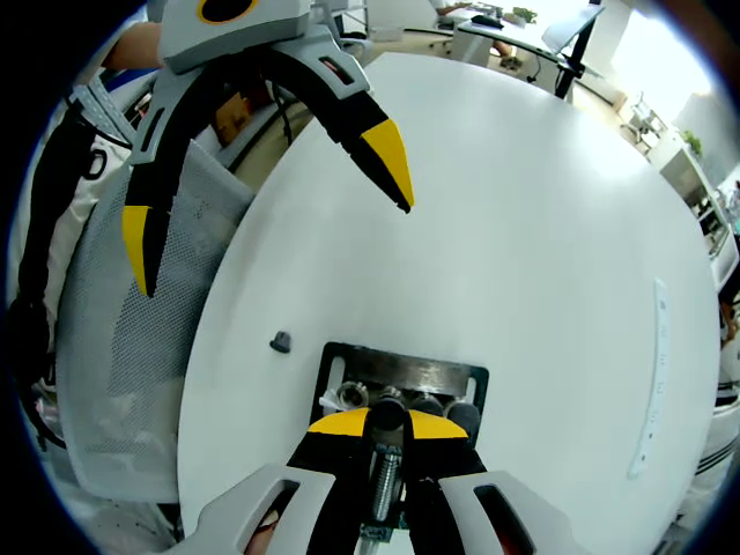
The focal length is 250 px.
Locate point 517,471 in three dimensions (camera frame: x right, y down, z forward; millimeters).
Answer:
(126, 165, 157)

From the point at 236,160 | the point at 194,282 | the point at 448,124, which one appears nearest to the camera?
the point at 194,282

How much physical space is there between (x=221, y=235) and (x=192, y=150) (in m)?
0.11

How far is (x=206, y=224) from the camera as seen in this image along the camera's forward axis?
221 mm

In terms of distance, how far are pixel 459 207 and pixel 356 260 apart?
11.7 cm

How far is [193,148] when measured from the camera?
6.60 inches

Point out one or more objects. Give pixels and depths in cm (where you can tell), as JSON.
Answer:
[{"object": "grey mesh chair", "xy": [150, 347]}, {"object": "vise", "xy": [405, 372], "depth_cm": 15.0}, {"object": "dark rubber stopper", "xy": [389, 409], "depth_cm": 11.6}]

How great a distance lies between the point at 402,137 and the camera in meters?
0.26

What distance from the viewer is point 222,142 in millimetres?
1034

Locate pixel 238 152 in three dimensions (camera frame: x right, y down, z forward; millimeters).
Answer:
(-834, -831, 1082)

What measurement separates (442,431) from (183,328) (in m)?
0.29

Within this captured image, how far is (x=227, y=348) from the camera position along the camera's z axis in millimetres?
200

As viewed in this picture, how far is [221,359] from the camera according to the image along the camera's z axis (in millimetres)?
197

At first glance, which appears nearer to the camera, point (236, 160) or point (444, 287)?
point (444, 287)

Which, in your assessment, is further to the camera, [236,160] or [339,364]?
[236,160]

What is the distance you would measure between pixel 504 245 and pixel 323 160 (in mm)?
223

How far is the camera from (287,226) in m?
0.23

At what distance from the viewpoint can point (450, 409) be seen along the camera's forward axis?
0.420ft
